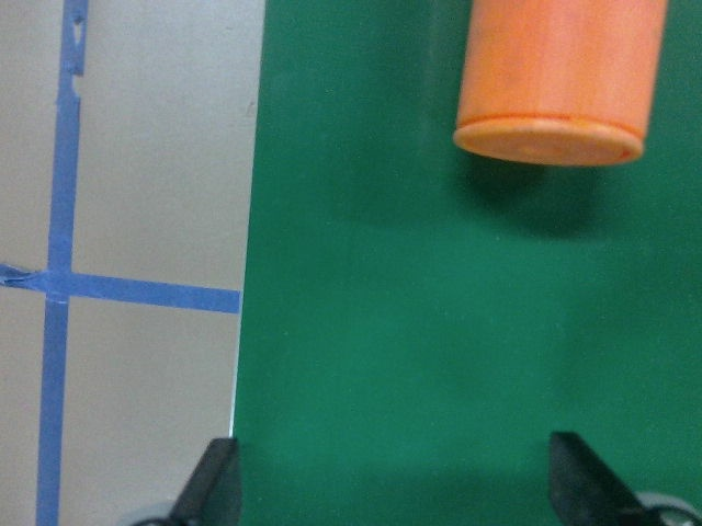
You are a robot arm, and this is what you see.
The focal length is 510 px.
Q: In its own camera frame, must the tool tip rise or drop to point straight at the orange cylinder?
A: up
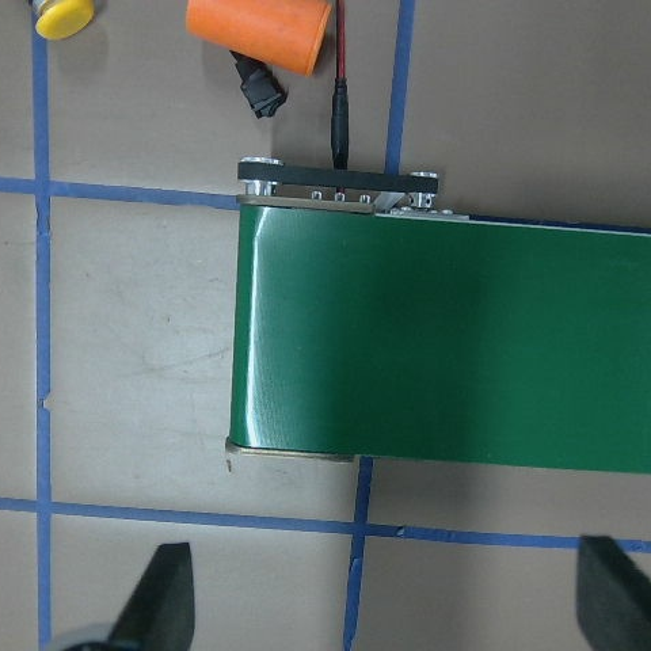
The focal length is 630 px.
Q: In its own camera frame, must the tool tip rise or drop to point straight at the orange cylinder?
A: up
